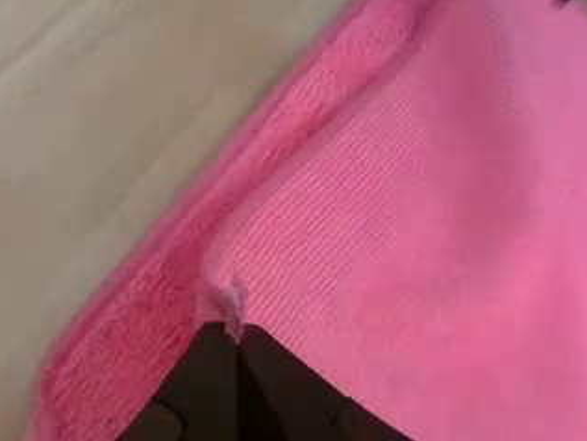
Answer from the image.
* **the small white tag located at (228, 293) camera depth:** 157 millimeters.
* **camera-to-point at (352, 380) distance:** 171 millimeters.
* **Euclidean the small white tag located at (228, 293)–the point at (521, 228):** 116 millimeters.
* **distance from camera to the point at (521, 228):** 223 millimeters.
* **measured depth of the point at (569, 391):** 215 millimeters.
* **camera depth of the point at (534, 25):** 265 millimeters.
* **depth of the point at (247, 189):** 173 millimeters.
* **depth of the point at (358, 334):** 176 millimeters.
